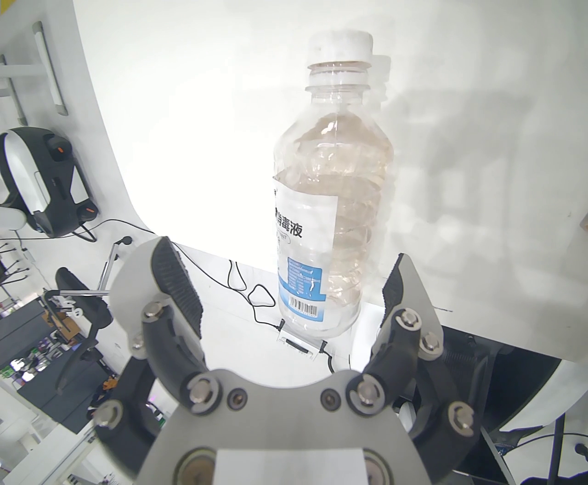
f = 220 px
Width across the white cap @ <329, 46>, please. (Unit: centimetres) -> 1.1cm wide.
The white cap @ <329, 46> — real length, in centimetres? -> It's 2.5cm long.
